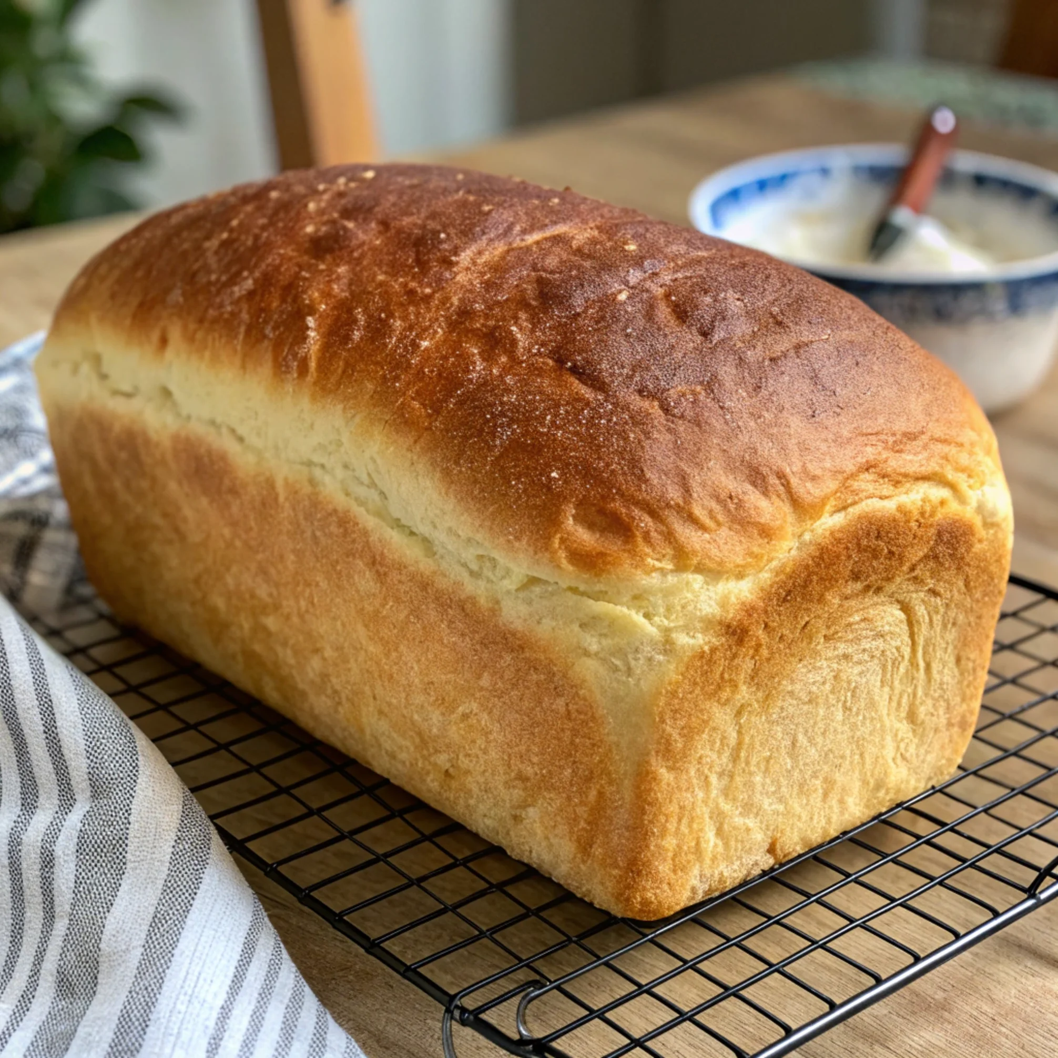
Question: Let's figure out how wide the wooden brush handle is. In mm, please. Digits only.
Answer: 12

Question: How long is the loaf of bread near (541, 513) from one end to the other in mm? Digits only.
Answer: 237

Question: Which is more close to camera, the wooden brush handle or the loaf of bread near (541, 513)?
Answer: loaf of bread

